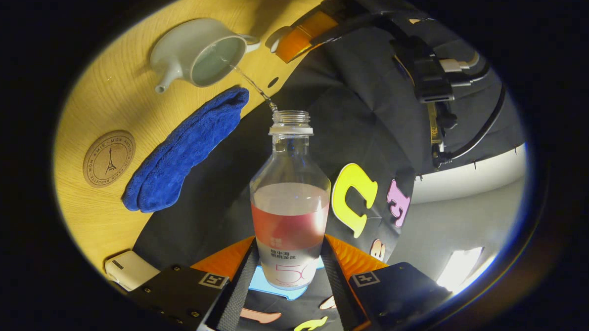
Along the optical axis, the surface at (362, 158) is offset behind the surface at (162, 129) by 55.4 cm.
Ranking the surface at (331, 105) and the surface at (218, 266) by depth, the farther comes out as the surface at (331, 105).
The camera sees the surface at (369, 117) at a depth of 69.9 cm.
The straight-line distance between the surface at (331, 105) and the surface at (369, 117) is 22.2 cm.
